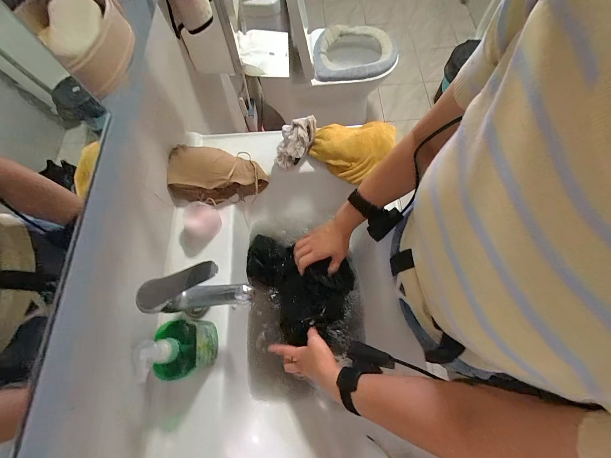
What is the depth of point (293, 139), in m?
0.554
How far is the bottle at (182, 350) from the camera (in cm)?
38.6
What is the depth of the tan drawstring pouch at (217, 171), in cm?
56.6
